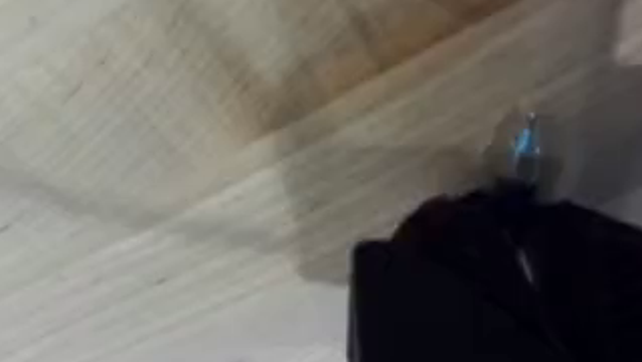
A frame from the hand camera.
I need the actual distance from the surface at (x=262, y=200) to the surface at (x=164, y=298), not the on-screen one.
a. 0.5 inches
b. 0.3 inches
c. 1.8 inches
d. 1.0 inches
c.
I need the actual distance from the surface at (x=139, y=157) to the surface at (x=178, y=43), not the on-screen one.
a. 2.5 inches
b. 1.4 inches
b.
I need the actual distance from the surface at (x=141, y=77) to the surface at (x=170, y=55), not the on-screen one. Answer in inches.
0.4 inches.
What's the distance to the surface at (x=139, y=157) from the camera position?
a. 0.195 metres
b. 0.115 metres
a.
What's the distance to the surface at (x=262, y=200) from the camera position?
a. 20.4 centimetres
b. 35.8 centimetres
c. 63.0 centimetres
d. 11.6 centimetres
a.
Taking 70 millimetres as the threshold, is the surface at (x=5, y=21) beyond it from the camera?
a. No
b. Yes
b.
